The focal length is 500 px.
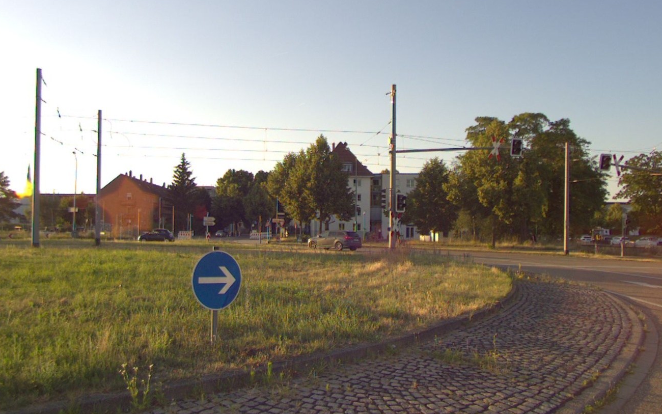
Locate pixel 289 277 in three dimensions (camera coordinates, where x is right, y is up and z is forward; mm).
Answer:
(-917, -1473, 10790)

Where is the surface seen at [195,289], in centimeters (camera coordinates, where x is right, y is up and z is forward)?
(-139, -81, 498)

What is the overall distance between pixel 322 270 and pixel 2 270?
7.62 m

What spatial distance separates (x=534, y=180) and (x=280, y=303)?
170ft

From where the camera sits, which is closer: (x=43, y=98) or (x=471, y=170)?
(x=43, y=98)

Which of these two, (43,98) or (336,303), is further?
(43,98)

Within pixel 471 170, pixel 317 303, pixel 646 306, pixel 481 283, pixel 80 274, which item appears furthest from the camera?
pixel 471 170

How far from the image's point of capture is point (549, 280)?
46.3 feet

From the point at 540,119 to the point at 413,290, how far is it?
5233 cm

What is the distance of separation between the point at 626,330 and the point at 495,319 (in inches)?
67.7

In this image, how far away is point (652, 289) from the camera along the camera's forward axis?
542 inches

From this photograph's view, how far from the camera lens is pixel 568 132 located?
51.3m

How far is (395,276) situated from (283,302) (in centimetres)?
570

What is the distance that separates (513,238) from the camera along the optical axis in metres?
56.2

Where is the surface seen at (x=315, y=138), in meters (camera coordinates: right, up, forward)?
(-1.90, 7.70, 59.51)

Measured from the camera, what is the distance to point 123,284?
337 inches

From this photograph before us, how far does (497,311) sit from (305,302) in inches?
125

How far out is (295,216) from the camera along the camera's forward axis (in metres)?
62.2

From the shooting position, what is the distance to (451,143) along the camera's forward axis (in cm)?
2843

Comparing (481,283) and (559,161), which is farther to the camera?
(559,161)

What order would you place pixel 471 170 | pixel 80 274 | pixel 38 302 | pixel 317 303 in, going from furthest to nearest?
pixel 471 170
pixel 80 274
pixel 317 303
pixel 38 302

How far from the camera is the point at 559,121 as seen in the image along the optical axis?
53.9m

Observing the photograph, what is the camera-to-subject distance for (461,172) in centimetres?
5409
